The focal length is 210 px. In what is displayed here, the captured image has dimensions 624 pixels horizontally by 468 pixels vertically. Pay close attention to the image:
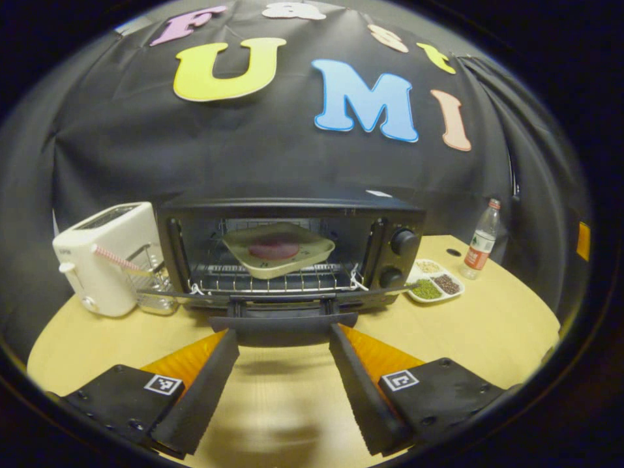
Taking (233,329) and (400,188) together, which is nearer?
(233,329)

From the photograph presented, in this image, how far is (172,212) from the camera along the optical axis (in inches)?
7.81

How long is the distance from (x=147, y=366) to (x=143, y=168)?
1.895ft

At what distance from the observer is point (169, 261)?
226mm

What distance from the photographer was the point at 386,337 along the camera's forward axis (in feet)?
0.875

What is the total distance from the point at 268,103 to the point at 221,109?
125mm

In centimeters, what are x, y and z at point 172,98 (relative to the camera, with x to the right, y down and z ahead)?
(-35.5, -43.5, 35.4)

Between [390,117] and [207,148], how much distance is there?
55.9 centimetres

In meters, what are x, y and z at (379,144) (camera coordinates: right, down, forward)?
(0.210, -0.298, 0.547)

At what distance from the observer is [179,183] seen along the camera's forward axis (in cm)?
44.7

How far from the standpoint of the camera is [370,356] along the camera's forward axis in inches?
3.81

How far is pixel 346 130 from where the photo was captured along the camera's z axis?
51.5 cm

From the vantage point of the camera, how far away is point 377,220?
0.846ft

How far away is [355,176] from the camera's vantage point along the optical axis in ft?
1.827

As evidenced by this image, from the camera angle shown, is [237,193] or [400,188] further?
[400,188]

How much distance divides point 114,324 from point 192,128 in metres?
0.537

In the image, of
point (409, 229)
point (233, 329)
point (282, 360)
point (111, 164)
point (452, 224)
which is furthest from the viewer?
point (452, 224)

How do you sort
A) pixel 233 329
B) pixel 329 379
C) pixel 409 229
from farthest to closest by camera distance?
1. pixel 409 229
2. pixel 329 379
3. pixel 233 329

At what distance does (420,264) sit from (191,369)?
506 millimetres

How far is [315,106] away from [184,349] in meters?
0.621

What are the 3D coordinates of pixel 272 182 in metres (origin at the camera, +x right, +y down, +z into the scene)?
(-0.097, -0.151, 0.510)

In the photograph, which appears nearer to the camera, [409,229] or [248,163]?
[409,229]

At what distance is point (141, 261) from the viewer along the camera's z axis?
0.276 m
